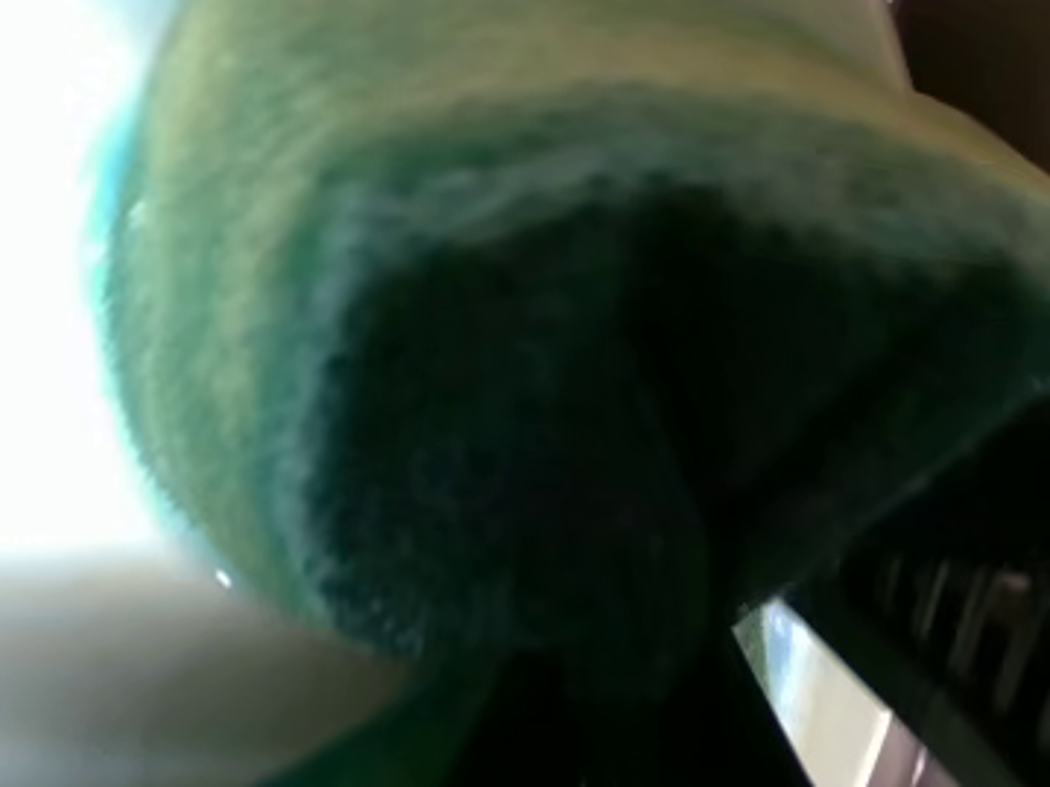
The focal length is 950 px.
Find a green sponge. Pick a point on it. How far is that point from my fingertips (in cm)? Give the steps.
Where the fingertips would meet: at (621, 650), depth ≈ 9.5 cm
Green sponge: at (586, 288), depth ≈ 8.9 cm
Forward = object depth - fingertip depth = 8.9 - 9.5 = -0.6 cm
Right of the fingertips ≈ -0.3 cm
Down from the fingertips ≈ -3.6 cm
Straight-line distance = √(forward² + right² + down²) = √((-0.6)² + (-0.3)² + (-3.6)²) = 3.7 cm
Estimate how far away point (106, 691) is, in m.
0.084
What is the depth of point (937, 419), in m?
0.094
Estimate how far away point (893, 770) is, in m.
0.170
